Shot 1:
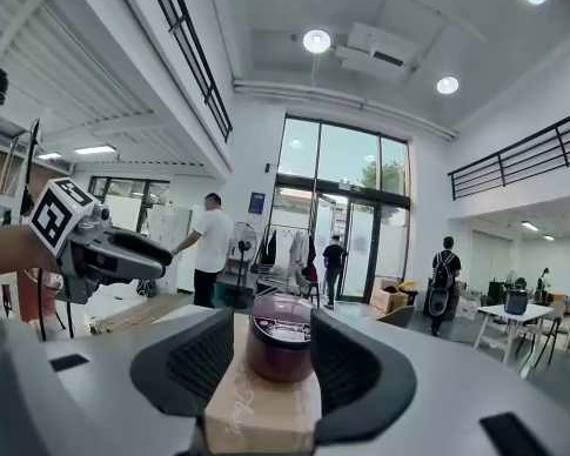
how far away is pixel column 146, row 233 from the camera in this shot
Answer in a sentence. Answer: Its depth is about 12.4ft.
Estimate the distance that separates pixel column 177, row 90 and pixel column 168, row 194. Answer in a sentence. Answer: It comes to 9.4ft.
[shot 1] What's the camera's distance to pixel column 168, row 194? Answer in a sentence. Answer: I'd say 12.1ft.
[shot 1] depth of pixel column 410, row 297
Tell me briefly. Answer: Approximately 10.9ft.
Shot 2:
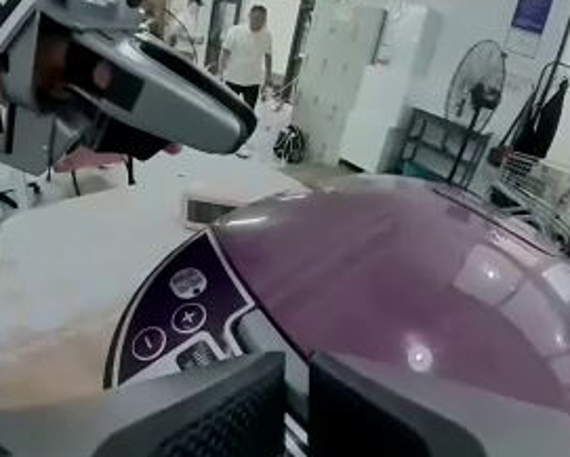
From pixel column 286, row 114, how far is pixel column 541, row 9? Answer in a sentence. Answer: It comes to 10.6ft.
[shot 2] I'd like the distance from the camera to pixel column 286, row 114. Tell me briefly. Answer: 13.9ft or so.
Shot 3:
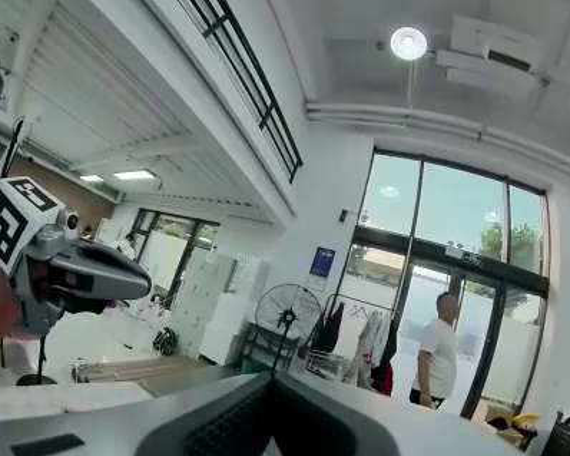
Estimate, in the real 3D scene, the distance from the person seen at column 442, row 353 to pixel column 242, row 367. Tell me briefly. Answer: About 7.6ft apart.
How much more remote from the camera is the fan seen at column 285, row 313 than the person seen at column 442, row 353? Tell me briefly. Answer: Just about 3.3ft.
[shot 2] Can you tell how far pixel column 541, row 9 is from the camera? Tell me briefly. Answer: Around 6.0ft.
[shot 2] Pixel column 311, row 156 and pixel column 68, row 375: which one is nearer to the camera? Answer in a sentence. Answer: That's pixel column 68, row 375.
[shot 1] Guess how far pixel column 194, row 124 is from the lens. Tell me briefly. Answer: 6.5ft from the camera.
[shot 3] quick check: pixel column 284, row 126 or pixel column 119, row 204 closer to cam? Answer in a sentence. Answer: Pixel column 284, row 126 is the nearer one.
